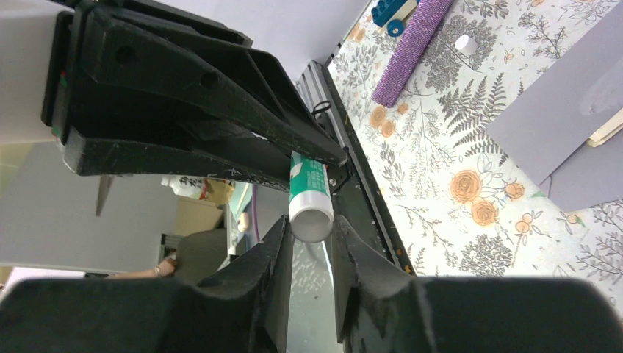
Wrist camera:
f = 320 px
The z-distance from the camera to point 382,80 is 50 centimetres.
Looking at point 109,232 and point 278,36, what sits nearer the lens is point 278,36.
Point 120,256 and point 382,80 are 220 centimetres apart.
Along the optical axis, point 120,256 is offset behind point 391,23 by 154 centimetres.
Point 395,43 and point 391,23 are 3 centimetres apart.
